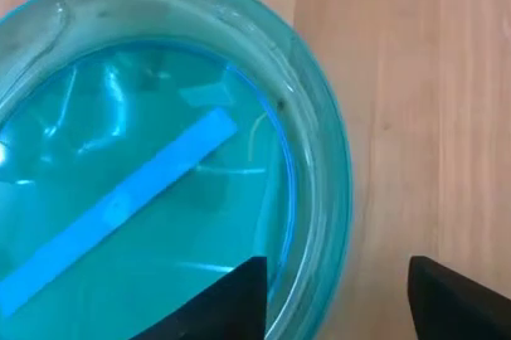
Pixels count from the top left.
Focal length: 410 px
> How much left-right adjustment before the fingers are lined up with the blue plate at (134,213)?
Left: 0.061 m
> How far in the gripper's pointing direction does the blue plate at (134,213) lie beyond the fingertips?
0.020 m
